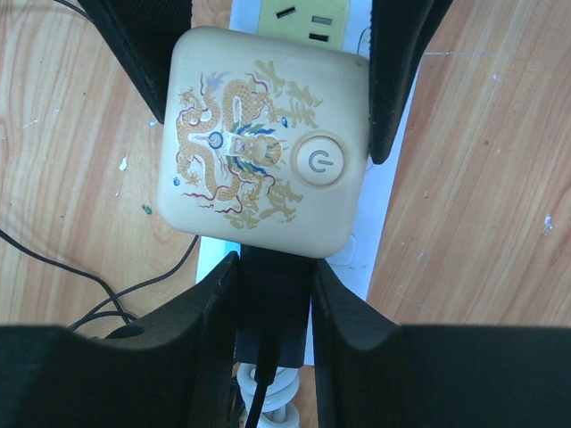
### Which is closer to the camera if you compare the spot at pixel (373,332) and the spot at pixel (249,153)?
spot at pixel (373,332)

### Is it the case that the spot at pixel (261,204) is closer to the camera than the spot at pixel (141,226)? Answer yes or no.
yes

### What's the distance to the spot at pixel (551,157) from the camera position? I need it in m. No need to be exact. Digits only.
0.19

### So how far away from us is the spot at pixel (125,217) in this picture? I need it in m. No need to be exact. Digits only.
0.20

